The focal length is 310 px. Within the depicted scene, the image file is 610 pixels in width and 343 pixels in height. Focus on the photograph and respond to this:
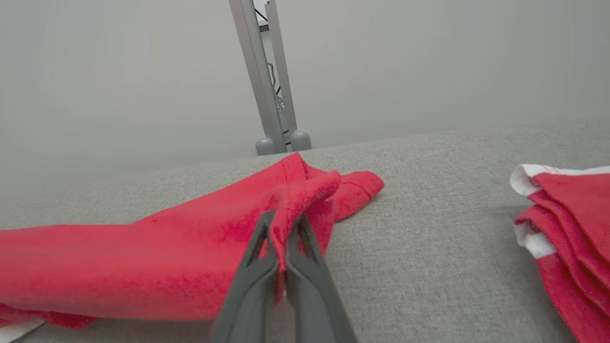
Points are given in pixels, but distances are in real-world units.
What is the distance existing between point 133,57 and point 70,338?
0.482 meters

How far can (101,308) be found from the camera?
143 mm

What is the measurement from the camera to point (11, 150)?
24.09 inches

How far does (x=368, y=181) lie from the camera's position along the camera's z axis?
0.236 m

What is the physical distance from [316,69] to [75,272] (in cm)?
47.3

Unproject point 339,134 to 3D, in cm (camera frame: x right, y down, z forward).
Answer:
(6.7, -7.3, 61.5)

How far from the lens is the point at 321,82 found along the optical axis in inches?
21.63

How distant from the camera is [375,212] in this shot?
0.749 ft

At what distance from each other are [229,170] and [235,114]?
0.295 metres

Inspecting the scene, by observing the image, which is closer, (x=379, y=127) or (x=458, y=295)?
(x=458, y=295)

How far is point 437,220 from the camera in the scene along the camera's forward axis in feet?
0.706

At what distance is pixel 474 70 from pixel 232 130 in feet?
1.463

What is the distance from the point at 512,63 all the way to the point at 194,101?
0.555m

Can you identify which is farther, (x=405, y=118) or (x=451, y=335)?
(x=405, y=118)

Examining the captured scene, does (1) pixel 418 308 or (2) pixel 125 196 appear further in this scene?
(2) pixel 125 196

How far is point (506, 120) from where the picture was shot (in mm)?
589

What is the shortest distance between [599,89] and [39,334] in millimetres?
816

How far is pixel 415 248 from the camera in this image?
7.79 inches

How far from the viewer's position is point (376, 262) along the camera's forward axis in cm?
19.0

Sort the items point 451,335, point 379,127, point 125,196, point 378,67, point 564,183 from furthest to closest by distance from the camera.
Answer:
point 379,127
point 378,67
point 125,196
point 564,183
point 451,335

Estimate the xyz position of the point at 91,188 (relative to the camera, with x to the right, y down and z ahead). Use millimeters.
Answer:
(-243, 19, 323)

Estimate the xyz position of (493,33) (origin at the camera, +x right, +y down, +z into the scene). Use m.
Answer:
(0.297, -0.219, 0.498)

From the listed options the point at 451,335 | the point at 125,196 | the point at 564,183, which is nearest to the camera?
the point at 451,335
